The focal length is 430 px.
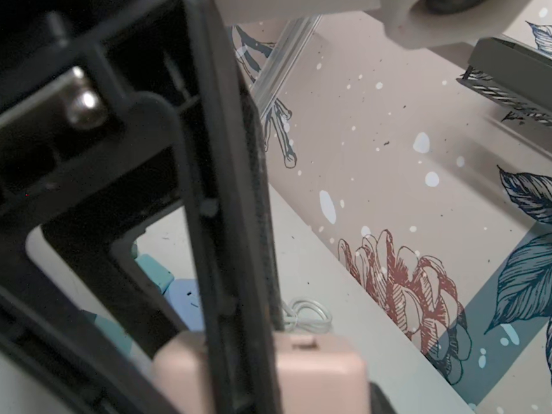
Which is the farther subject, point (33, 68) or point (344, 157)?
point (344, 157)

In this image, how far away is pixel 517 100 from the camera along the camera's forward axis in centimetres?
50.7

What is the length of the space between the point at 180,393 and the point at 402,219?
70.4 cm

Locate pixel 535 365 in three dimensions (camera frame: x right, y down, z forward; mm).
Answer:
(346, 195, 614)

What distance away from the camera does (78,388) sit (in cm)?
7.0

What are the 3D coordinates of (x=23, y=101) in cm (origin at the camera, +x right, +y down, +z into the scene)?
(-3.7, -1.4, 5.9)

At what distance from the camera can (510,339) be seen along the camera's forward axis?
63.3cm

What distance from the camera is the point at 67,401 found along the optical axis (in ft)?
0.23

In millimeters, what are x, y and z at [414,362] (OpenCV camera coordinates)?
(193, 200, 633)

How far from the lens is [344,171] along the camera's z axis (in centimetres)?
82.1

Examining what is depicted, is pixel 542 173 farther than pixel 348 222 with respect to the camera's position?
No

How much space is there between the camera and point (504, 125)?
0.66 m

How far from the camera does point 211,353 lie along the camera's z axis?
68mm

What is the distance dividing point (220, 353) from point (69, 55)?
47mm

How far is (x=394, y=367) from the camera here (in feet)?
1.94

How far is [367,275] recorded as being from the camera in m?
0.77

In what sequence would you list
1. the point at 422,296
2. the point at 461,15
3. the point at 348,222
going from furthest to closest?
the point at 348,222 > the point at 422,296 > the point at 461,15

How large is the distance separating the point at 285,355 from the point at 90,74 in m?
0.06

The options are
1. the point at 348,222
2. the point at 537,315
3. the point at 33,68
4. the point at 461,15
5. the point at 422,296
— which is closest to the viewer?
the point at 33,68

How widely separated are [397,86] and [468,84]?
21.3 centimetres

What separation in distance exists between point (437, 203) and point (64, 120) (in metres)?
0.71

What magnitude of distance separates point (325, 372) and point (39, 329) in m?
0.05
